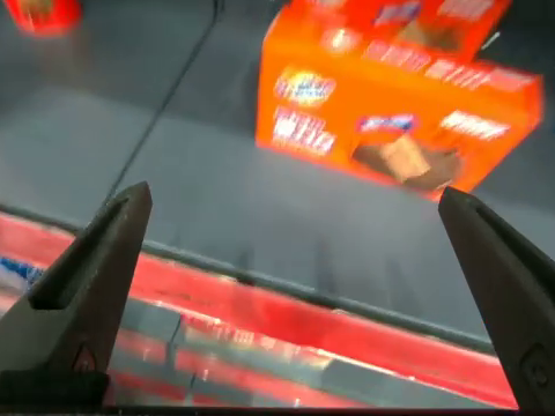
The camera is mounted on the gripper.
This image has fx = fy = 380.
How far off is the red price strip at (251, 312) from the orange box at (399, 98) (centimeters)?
17.4 centimeters
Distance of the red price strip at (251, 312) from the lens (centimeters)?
26.8 centimeters
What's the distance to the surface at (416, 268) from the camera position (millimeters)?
275 millimeters
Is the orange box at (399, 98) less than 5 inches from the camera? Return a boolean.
false
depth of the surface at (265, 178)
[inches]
12.0 inches
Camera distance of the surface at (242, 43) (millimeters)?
391 millimeters
